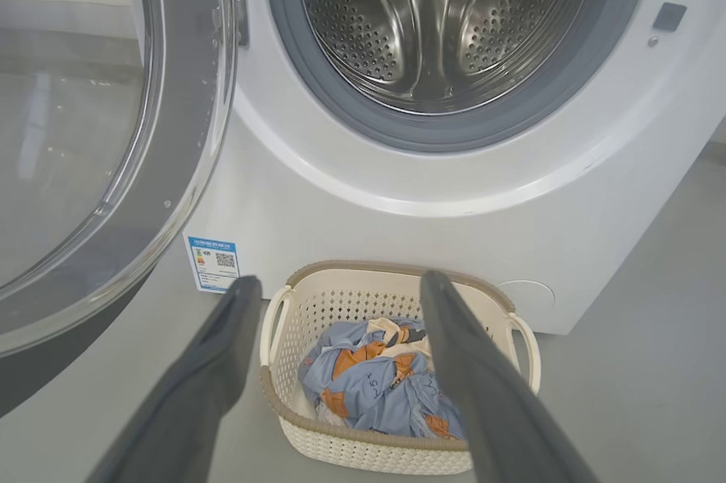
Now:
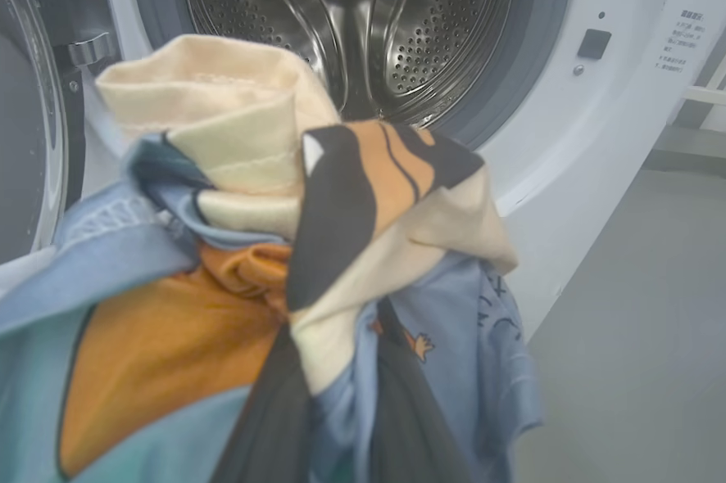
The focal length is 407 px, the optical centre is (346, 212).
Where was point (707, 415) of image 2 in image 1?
out of view
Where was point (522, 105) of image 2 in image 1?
[595, 73]
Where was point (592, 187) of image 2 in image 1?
[658, 157]
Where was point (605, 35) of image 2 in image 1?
[681, 8]
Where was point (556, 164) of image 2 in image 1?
[625, 132]
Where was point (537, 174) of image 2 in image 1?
[605, 142]
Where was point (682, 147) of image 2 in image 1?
out of view
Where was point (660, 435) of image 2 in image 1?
[711, 415]
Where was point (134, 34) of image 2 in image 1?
[258, 0]
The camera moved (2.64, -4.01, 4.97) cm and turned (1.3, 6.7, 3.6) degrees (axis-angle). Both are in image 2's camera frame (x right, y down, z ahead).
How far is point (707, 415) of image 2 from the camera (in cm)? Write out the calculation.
Same point in image 1: out of view, so can't triangulate
Estimated depth ≈ 56.1 cm
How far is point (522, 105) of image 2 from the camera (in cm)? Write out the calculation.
Same point in image 1: (595, 73)
Lens distortion: small
Corrected for the turn = (595, 73) rotated by (-1.3, -6.7, -3.6) degrees = (524, 78)
Parallax in y = 78 - 105 = -27 px
Pixels from centre = 78 - 212 = -134 px
Depth = (focal length · move down - pixels from centre · move ahead) / parallax = (407 · (-4.01) - (-134) · 4.97) / (-27) = (-1632.07 - (-665.98)) / (-27) = -966.09 / (-27) = 35.8 cm
